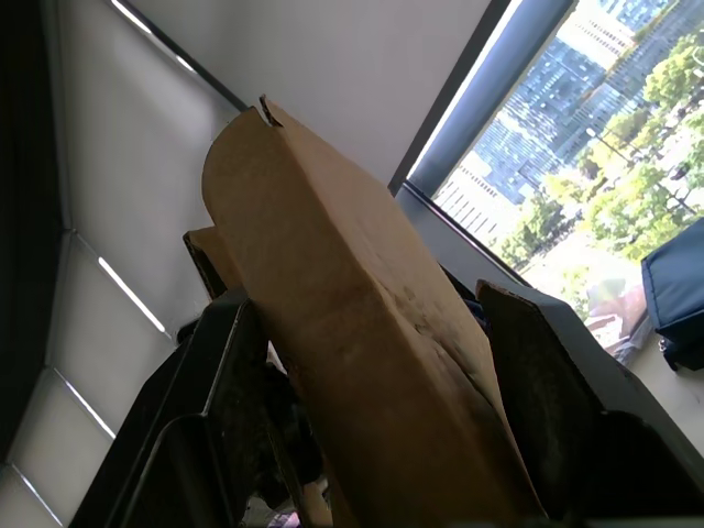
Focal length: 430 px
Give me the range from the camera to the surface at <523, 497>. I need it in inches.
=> 2.8 inches, roughly.
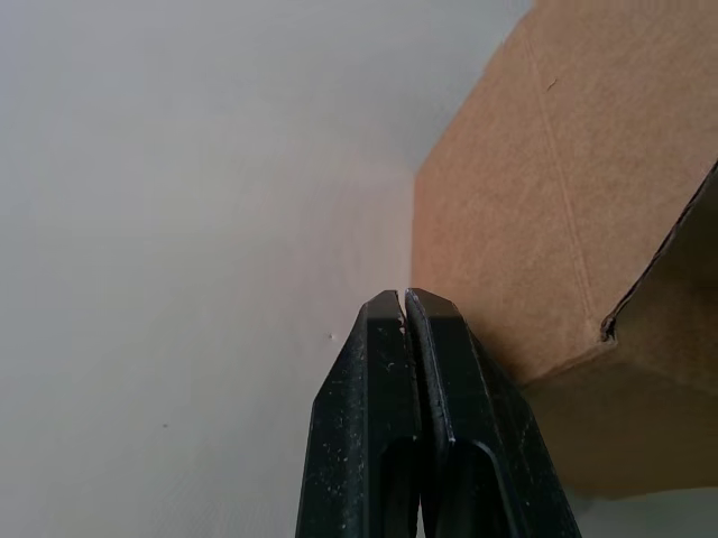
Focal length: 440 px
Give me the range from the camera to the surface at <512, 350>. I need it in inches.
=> 3.0 inches, roughly.
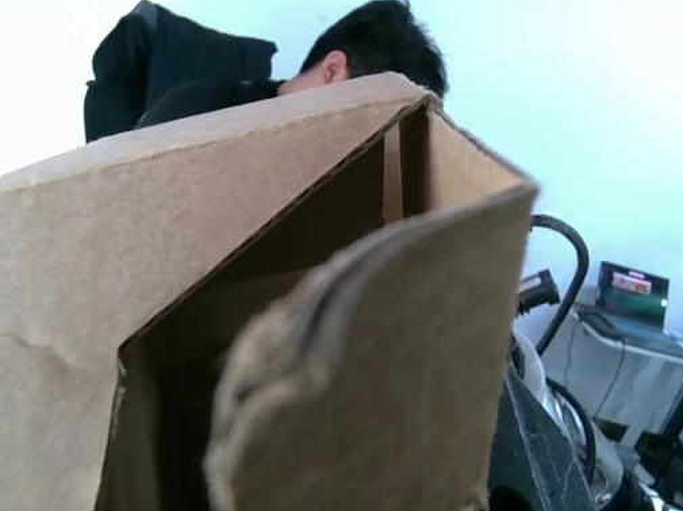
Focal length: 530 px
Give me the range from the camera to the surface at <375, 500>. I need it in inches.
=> 2.7 inches, roughly.
